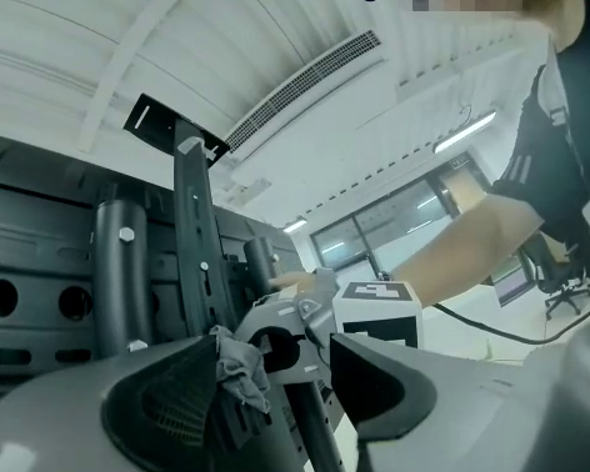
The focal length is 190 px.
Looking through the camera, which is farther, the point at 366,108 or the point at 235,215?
the point at 366,108

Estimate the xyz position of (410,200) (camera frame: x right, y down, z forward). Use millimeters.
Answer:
(2233, -694, 3389)

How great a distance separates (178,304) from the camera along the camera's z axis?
182 mm

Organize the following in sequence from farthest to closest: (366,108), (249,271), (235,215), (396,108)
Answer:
(396,108) > (366,108) > (235,215) > (249,271)

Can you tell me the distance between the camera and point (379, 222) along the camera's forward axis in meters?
3.575

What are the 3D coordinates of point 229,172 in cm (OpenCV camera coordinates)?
(-61.0, -60.5, 167.5)

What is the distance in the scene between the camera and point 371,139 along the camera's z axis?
2.337 metres

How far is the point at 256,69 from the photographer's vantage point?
3.671 feet

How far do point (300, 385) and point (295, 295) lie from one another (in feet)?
0.548

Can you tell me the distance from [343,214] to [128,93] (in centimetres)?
367.7

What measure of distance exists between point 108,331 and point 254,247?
0.233 m

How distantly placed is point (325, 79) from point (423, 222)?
3.131 m

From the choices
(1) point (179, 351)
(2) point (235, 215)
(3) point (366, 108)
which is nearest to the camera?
(1) point (179, 351)

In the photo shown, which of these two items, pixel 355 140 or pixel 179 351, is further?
pixel 355 140

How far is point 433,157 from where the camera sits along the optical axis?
290.6cm

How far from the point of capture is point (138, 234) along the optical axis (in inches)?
5.25

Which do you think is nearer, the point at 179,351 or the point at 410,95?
the point at 179,351

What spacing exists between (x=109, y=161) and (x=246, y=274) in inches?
73.91

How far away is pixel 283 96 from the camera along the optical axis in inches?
45.97

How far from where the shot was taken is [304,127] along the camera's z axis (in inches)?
56.74

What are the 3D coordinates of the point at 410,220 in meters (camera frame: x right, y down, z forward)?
(2.182, -0.306, 3.331)

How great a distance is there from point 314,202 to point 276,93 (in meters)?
2.443

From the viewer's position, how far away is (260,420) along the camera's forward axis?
7.08 inches
